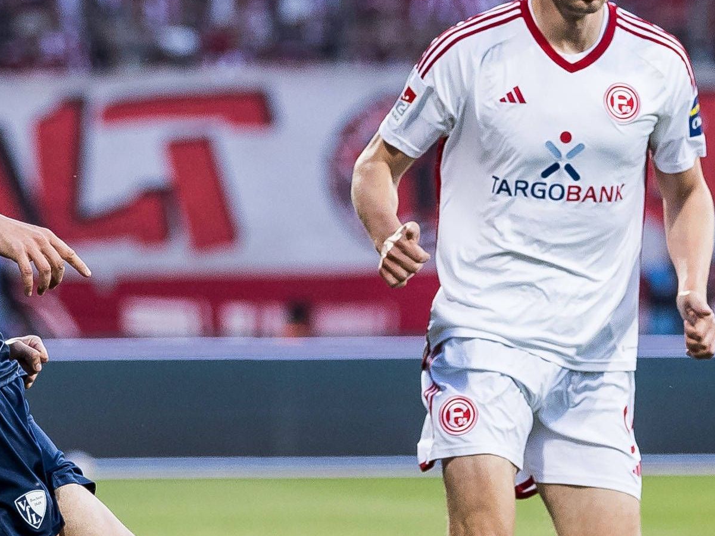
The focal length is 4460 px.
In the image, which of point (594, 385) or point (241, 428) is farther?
point (241, 428)

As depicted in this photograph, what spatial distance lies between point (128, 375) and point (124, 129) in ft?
17.9

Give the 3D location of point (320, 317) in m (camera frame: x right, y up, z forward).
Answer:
(-0.32, -0.44, 39.19)

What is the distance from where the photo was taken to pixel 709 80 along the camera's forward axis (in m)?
39.0

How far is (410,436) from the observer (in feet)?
114

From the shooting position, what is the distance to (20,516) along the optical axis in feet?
29.9

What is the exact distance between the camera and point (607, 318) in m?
10.9

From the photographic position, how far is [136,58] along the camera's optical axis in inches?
1545

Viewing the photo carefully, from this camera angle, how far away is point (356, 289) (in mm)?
39162

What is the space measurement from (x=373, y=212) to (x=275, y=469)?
23606 mm

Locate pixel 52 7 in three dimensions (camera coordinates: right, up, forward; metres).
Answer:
(-2.75, 2.35, 40.30)

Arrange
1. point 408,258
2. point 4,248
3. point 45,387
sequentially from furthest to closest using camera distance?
point 45,387 > point 408,258 > point 4,248

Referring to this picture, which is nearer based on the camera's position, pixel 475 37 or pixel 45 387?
pixel 475 37

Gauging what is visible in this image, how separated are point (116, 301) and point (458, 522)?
2885 centimetres

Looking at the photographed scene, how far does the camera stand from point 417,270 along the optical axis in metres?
10.2

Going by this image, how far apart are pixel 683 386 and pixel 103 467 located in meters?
4.49

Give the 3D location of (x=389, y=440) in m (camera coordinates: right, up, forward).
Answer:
(0.24, -1.34, 34.64)

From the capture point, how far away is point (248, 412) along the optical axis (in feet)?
114

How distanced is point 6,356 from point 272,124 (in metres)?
29.6

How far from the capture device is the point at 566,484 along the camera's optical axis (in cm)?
1077

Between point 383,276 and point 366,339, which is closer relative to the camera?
point 383,276

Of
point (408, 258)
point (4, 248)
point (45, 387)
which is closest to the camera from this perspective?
point (4, 248)

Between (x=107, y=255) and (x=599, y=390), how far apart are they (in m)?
28.5
